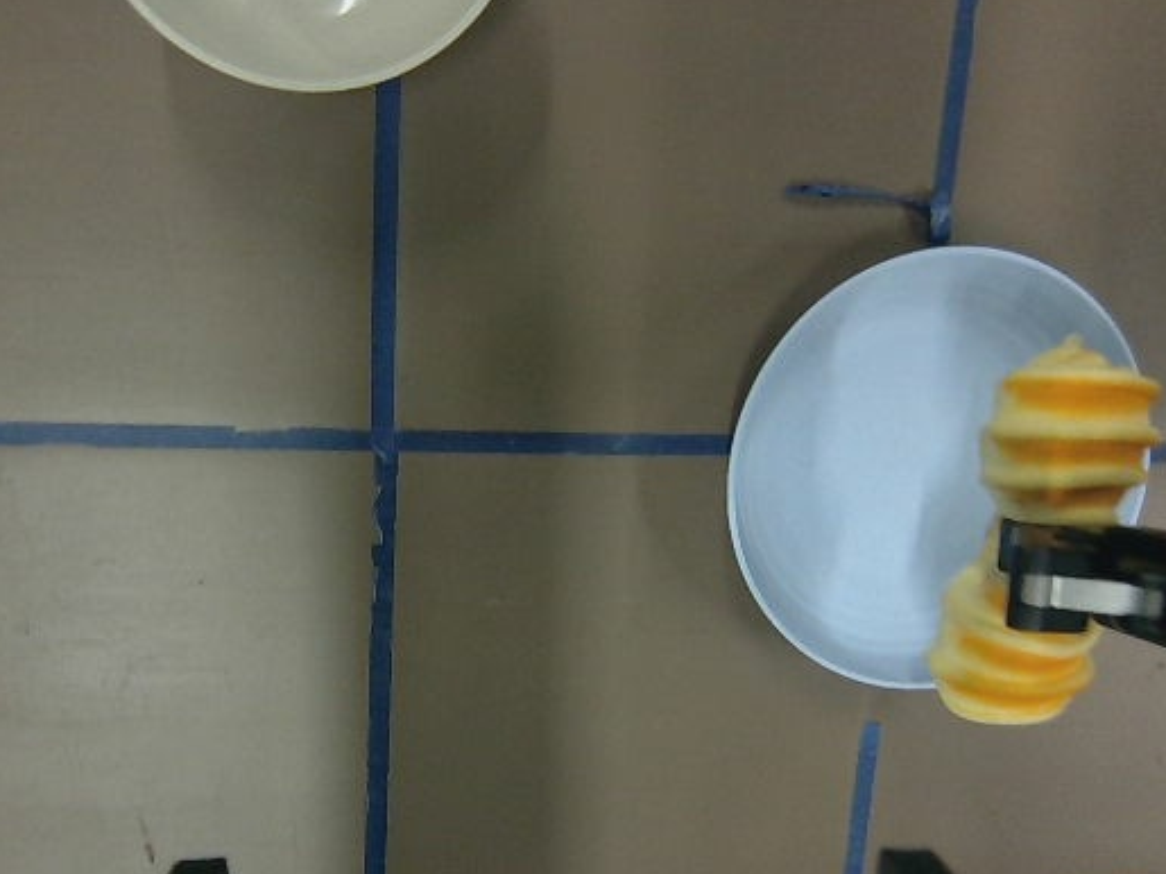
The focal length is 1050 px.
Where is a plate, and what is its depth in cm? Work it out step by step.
Position in the image: (859, 506)
Opposite edges: (780, 630), (1020, 254)
Apparent size = √((1020 - 780)² + (630 - 254)²) = 446 px
Physical size ≈ 19.0 cm
Depth = focal length · physical size / apparent size = 1050 · 19.0 / 446 = 44.7 cm
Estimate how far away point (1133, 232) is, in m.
0.476
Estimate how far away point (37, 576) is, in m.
0.443
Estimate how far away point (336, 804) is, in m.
0.482
